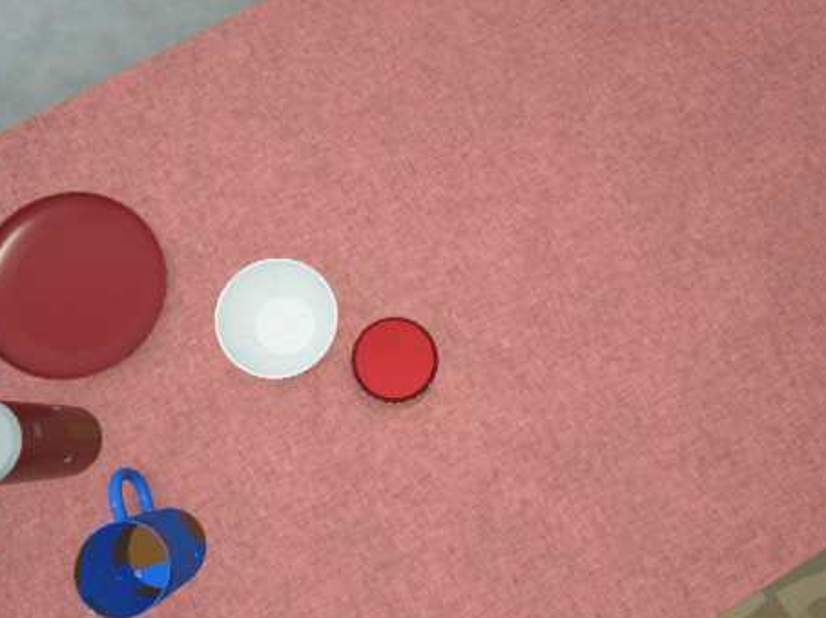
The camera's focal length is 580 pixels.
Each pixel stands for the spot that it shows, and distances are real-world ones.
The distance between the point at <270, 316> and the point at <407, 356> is 0.187 meters.
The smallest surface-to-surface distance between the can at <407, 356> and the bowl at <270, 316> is 0.031 meters.
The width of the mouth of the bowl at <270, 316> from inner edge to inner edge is 0.105 meters.
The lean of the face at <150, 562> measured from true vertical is 90°.
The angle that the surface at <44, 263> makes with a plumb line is 90°.
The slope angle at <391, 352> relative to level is 0°.
